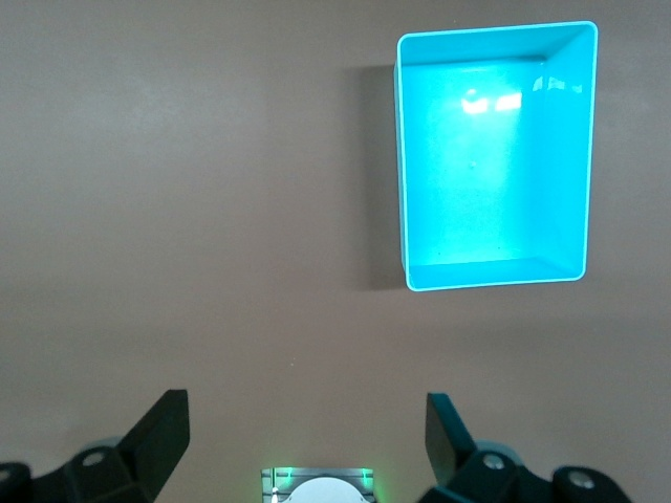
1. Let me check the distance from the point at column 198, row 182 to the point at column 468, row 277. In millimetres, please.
Roughly 422 millimetres.
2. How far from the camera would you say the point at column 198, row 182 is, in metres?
Roughly 0.613 metres.
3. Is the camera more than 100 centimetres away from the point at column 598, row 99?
Nope.
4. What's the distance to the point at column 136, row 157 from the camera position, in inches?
Roughly 23.8 inches.
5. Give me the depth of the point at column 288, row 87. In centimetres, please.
Roughly 58.6 centimetres.
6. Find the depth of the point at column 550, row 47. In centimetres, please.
Roughly 54.5 centimetres.
